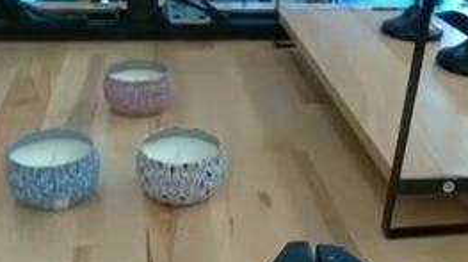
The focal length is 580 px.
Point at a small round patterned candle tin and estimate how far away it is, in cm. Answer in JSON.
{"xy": [137, 79], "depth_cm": 53.0}
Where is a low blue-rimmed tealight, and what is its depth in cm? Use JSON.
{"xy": [54, 154], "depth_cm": 40.5}
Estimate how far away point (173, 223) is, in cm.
38.5
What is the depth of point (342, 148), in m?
0.497
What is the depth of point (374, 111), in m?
0.458
